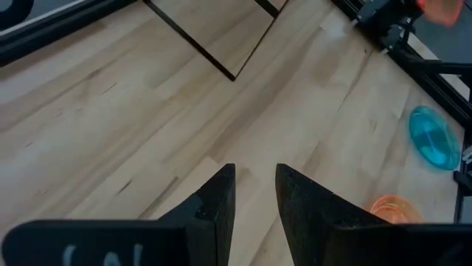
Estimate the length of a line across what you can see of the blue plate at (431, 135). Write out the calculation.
True span ≈ 15.8 cm
Edge pixels: (414, 108), (453, 169)
Apparent span = √((453 - 414)² + (169 - 108)²) = 72 px
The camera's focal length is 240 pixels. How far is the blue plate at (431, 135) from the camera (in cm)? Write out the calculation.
Depth = focal length · true span / apparent span = 240 · 15.8 / 72 = 52.7 cm
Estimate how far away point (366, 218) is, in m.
0.060
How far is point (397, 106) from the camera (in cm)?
55.2
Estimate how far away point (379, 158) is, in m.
0.470
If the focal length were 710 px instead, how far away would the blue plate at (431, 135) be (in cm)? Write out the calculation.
Depth = focal length · true span / apparent span = 710 · 15.8 / 72 = 155.8 cm
